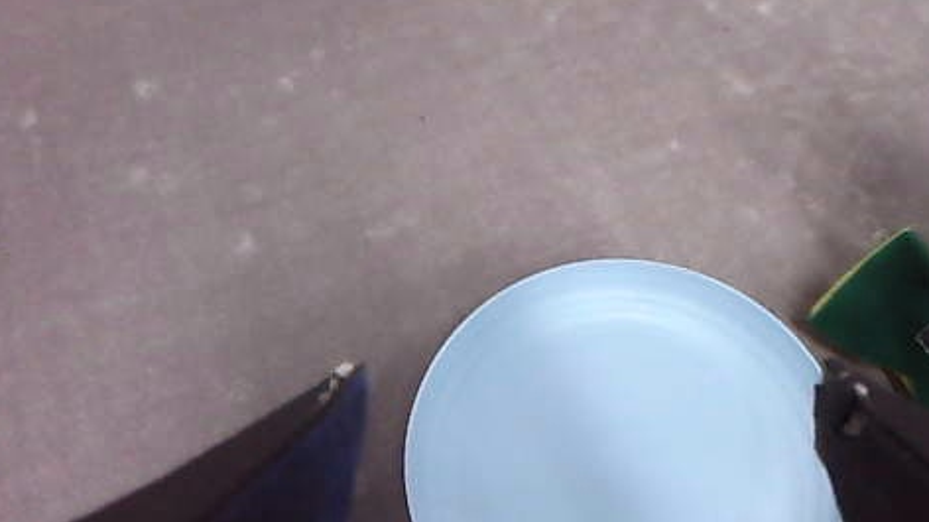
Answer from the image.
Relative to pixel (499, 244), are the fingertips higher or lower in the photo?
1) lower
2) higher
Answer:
1) lower
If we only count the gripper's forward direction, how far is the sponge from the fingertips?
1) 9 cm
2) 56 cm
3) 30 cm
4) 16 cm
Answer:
3) 30 cm
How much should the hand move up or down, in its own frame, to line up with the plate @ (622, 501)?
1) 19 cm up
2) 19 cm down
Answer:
2) 19 cm down
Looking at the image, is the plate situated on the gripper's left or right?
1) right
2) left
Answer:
1) right
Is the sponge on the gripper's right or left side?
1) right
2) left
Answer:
1) right
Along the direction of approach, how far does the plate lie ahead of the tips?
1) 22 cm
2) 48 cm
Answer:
1) 22 cm
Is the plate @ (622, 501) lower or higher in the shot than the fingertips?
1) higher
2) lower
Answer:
2) lower
